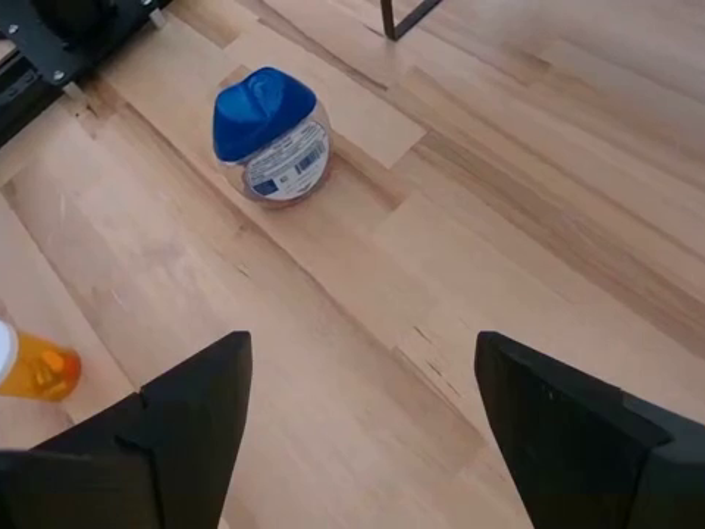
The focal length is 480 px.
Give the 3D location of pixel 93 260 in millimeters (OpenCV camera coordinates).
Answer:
(-202, -3, 359)

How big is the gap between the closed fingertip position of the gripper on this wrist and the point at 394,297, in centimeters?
19.8

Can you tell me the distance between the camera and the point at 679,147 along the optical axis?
1.023 feet

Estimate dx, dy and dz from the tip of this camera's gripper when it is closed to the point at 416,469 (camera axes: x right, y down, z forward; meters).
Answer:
(0.031, 0.094, 0.156)

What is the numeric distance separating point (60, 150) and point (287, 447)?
0.333 metres

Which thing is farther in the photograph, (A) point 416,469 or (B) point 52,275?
(B) point 52,275

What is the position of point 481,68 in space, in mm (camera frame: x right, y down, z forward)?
(95, -146, 364)

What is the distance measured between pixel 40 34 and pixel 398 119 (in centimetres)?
36.0

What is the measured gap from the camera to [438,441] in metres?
0.269

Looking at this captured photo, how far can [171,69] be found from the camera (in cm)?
42.6

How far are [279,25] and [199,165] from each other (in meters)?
0.152

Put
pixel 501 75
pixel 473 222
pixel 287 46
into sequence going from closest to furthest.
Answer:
pixel 473 222 < pixel 501 75 < pixel 287 46

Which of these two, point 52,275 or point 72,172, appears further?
point 72,172

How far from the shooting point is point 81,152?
0.406 m

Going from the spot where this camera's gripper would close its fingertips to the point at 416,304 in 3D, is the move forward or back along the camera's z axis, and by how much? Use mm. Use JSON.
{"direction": "forward", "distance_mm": 192}

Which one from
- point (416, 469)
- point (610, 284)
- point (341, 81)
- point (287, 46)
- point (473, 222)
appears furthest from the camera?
point (287, 46)

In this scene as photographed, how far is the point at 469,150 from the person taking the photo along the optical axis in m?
0.338

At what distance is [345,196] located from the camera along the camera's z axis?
34.1cm

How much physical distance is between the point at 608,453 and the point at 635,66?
355 mm

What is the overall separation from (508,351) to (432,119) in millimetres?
287

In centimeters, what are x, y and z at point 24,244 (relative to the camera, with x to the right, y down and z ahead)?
(-27.2, -1.6, 37.8)

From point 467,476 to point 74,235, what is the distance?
0.337m

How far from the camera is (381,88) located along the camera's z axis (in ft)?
1.223

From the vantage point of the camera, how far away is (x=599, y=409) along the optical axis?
71 millimetres

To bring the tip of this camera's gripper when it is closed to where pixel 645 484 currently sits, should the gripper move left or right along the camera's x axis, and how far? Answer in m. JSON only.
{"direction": "right", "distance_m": 0.033}

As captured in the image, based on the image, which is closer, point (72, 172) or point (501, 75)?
point (501, 75)

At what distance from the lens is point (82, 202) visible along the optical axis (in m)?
0.384
